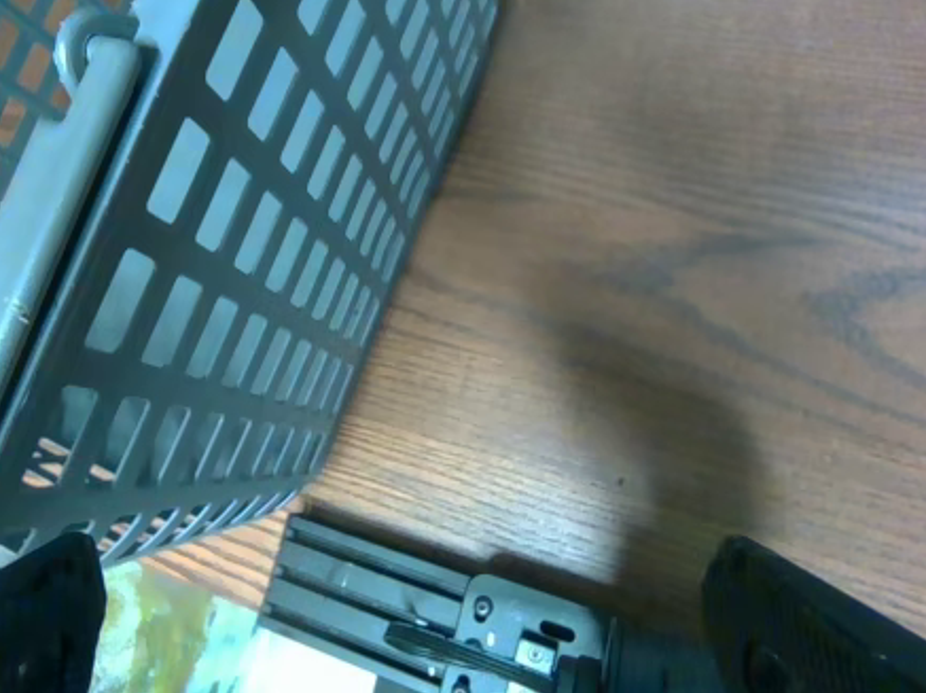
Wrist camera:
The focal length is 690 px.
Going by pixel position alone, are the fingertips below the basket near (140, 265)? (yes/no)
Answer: yes
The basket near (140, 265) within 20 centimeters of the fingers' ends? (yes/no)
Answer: yes
